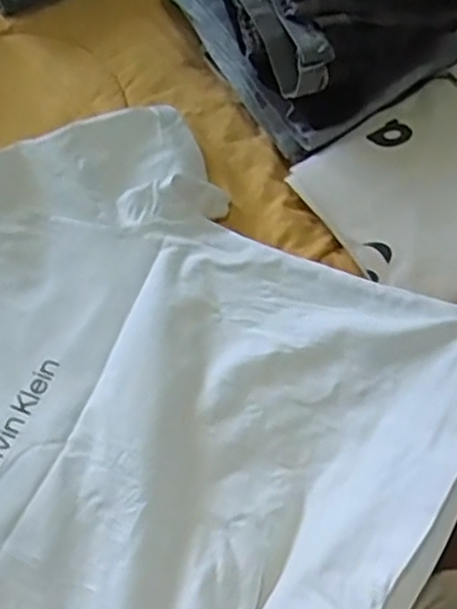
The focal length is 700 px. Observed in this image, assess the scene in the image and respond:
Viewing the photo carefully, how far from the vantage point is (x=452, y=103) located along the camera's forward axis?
2.096 ft

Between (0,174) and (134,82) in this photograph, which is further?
(134,82)

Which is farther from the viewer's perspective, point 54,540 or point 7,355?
point 7,355

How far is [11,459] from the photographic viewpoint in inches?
21.97

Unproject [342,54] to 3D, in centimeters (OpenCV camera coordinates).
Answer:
(10.0, -21.9, 60.6)

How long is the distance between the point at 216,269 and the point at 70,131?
19.7cm

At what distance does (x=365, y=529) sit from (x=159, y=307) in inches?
9.69

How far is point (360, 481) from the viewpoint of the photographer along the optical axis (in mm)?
529

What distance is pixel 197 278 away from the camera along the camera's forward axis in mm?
620

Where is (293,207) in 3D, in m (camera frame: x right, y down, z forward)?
(0.063, -0.094, 0.671)

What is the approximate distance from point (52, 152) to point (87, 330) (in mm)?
179

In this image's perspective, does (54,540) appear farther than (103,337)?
No

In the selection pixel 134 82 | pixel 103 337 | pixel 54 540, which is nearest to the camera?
pixel 54 540

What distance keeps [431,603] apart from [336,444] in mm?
136

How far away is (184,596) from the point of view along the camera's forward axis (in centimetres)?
51.3

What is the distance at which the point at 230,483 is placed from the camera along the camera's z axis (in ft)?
1.836

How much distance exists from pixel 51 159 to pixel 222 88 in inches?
7.95

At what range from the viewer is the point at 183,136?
67.9cm

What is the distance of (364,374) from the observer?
0.555 meters

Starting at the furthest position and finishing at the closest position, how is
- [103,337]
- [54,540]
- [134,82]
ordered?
[134,82], [103,337], [54,540]

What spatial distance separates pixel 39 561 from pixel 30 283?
9.27 inches

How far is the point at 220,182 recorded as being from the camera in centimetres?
68.3

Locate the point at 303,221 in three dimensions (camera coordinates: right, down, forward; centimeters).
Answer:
(7.2, -8.0, 66.5)
